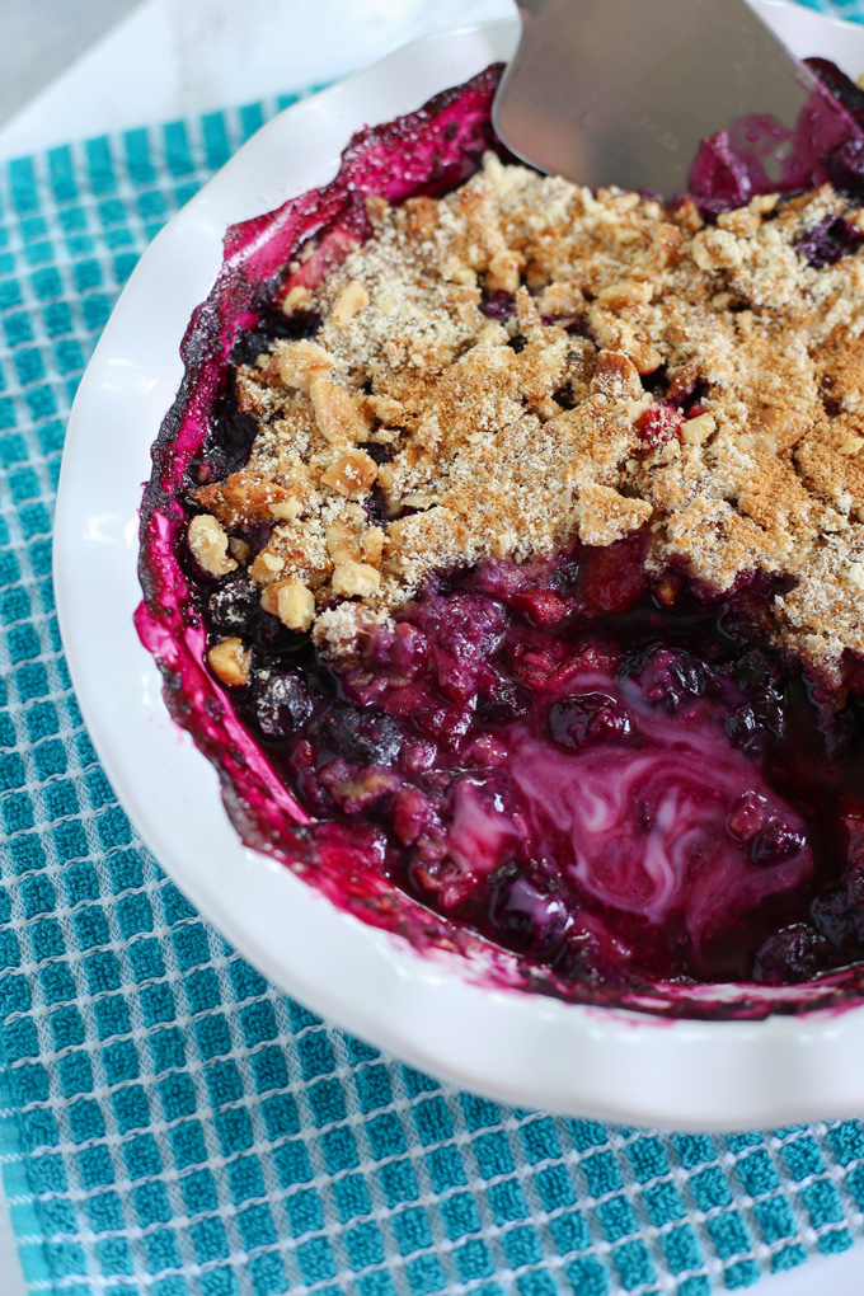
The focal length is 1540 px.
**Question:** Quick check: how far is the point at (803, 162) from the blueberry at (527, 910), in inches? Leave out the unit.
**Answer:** 5.8

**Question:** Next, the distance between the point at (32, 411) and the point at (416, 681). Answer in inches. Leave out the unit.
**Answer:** 4.1

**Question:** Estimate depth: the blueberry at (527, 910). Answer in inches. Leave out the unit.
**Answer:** 9.3

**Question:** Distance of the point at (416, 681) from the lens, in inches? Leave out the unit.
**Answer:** 9.9

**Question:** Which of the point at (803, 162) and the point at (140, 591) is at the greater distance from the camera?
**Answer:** point at (803, 162)

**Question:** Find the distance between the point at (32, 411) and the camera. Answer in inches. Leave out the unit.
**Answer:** 11.8

